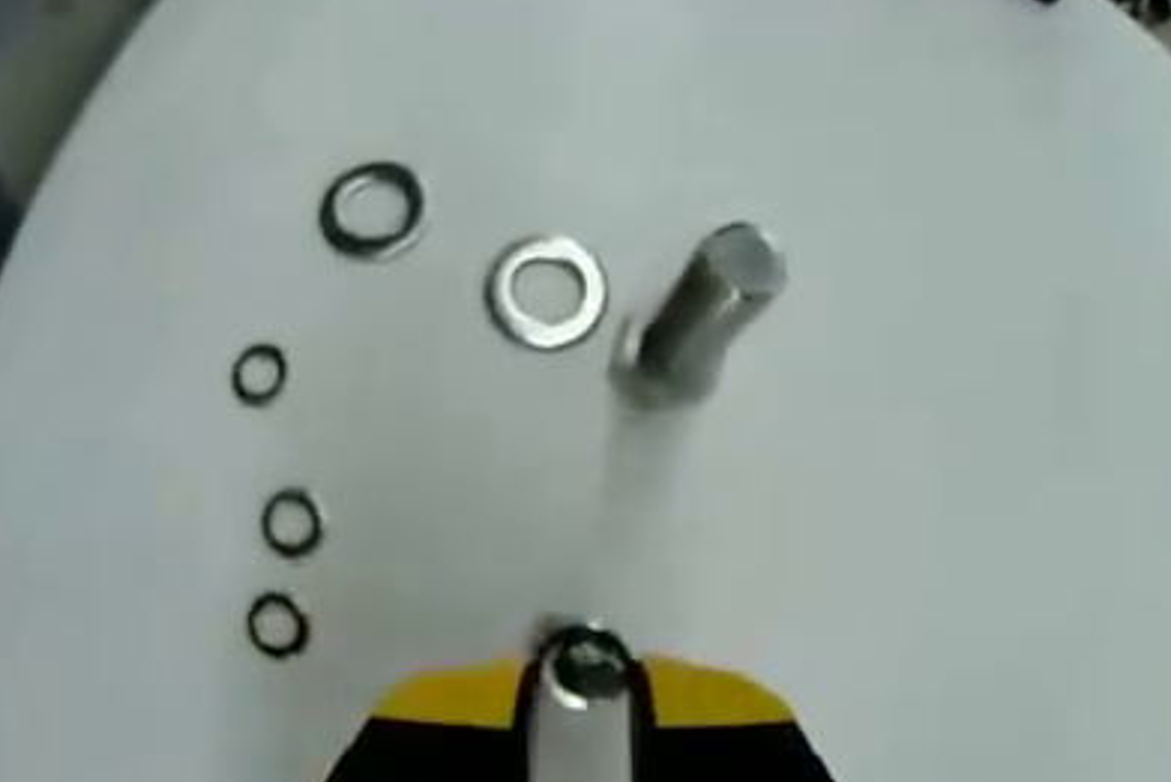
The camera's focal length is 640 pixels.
Does the small washer at pixel [534, 334] fit in 82 mm of space side to side? Write 1 for yes and 0 for no. -> 1
